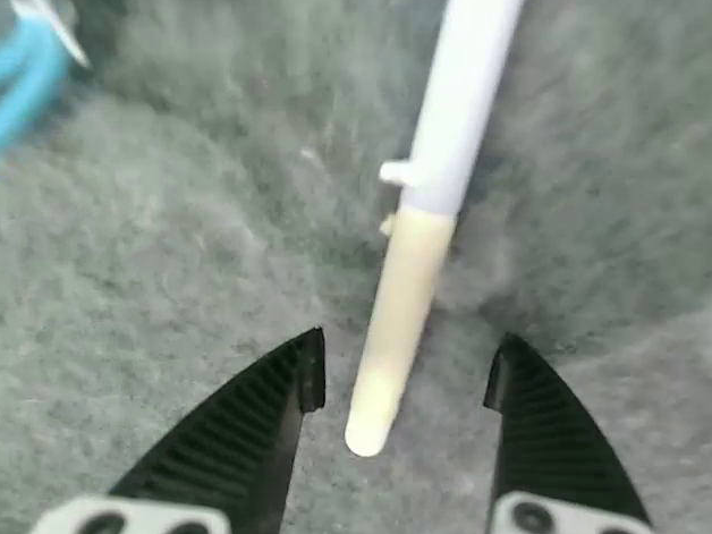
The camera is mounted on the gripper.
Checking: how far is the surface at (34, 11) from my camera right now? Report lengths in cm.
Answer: 9.6
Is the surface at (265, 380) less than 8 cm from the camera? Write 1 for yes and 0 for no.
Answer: 0
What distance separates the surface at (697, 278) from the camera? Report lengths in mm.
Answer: 115
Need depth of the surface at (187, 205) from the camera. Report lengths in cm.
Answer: 11.3
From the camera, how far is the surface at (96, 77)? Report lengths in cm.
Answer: 10.1
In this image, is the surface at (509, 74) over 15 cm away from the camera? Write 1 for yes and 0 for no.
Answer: 0
